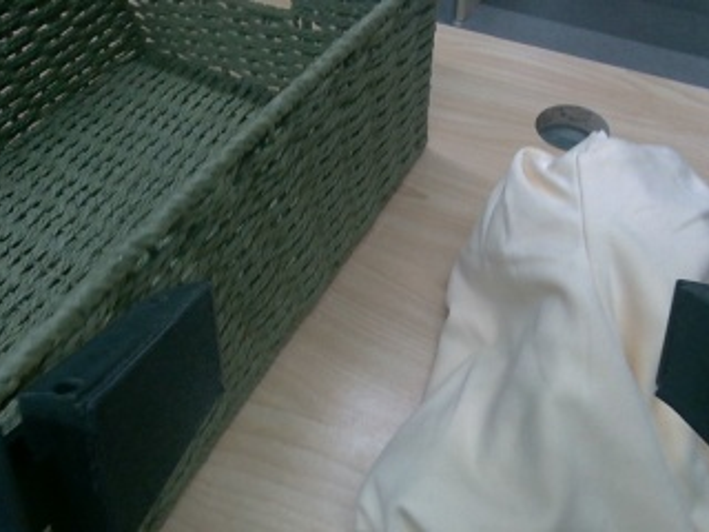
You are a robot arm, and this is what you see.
nearest to cam (the cloth located at (581, 366)|pixel (579, 236)) = the cloth located at (581, 366)
3D distance between the basket wall located at (295, 189) and the cloth located at (581, 366) = 0.122 meters
the basket wall located at (295, 189) vs pixel (122, 89) nearer = the basket wall located at (295, 189)
depth to pixel (408, 298) = 0.254 meters
